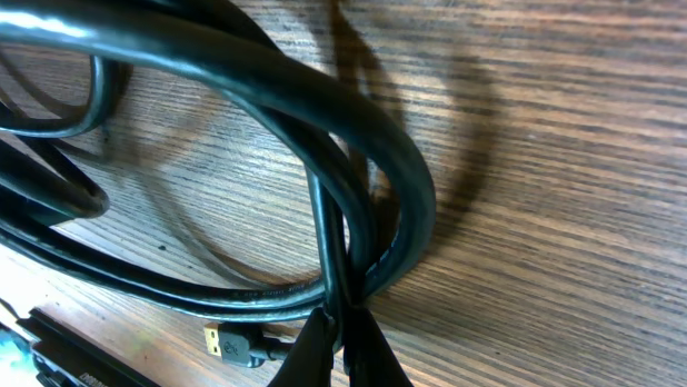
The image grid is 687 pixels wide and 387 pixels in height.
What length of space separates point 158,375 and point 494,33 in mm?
331

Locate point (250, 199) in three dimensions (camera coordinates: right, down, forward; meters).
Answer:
(-0.024, 0.002, 0.093)

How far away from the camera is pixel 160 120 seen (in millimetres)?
91

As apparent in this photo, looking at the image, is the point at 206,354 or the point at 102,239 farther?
the point at 206,354

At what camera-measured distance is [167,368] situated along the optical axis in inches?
9.97

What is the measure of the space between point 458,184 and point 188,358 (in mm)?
212

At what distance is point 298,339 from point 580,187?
2.29 inches

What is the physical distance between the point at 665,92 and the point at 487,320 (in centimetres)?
5.5

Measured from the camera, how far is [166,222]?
12.2 cm

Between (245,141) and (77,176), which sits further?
(77,176)

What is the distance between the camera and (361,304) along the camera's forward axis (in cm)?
8.9

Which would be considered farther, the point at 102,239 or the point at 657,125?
the point at 102,239

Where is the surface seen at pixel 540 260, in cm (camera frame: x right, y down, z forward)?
(3.6, 1.2, 6.5)

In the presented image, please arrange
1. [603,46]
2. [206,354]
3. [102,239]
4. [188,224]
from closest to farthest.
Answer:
[603,46]
[188,224]
[102,239]
[206,354]

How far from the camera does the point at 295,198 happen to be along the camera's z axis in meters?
0.085

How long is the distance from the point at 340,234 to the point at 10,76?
0.119 m

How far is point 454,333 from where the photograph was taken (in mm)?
87

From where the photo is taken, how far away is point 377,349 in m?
0.069

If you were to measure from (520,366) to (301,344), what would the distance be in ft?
0.172

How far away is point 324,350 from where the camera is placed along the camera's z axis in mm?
69

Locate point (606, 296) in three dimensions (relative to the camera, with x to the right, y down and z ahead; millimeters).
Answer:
(46, 18, 63)

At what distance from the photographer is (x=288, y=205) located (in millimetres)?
87

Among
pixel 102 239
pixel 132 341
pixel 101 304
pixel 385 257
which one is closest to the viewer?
pixel 385 257
